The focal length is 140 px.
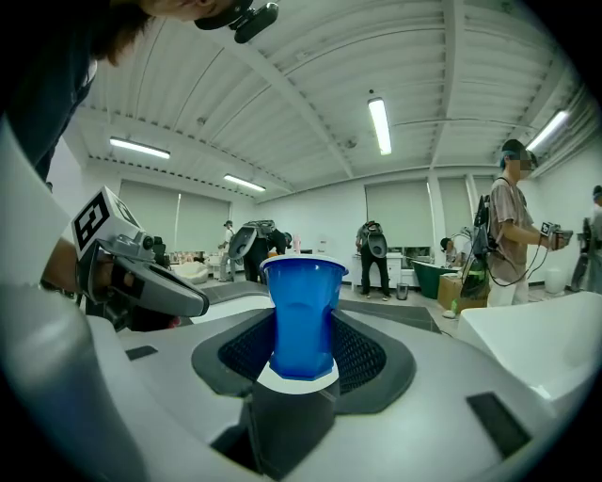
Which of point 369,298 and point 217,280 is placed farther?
point 217,280

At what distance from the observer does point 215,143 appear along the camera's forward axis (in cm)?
216.7

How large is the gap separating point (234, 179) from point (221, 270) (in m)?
2.54

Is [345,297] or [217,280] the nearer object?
[345,297]

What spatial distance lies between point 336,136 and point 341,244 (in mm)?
2430

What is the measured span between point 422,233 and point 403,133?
2.21 metres

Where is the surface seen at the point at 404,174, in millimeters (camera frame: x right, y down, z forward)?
(2488, -1588, 2783)

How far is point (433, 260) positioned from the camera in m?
2.57

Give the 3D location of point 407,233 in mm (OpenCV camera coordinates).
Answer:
(2521, -167, 2902)

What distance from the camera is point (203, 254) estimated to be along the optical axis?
3.98 m

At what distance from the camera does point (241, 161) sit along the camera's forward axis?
2.80m

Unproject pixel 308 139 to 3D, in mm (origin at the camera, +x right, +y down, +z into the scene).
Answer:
(149, -1855, 2289)

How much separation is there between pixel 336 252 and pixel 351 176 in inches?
77.28

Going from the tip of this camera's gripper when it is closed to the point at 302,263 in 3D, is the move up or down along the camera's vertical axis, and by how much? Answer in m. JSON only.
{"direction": "up", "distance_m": 0.039}

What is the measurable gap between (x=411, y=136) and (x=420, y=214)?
175.3cm

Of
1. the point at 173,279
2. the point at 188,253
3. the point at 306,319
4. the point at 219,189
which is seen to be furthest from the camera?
the point at 219,189

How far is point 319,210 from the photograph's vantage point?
153.51 inches

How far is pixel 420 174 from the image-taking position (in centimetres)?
256.8

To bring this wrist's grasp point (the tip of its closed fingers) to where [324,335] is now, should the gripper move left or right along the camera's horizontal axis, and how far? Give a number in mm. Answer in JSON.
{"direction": "right", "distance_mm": 23}

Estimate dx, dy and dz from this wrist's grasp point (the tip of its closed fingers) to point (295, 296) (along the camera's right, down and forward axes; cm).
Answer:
(0.4, -1.8, -1.9)

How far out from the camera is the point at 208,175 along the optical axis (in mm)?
3339

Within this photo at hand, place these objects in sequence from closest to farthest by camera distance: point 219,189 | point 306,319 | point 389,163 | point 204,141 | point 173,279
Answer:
point 306,319
point 173,279
point 204,141
point 389,163
point 219,189

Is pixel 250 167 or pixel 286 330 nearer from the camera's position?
pixel 286 330

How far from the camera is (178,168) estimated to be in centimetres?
270.4

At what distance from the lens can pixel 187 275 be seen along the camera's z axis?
9.754 feet

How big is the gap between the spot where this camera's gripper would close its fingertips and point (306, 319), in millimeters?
27

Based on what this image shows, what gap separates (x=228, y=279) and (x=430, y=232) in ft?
17.77
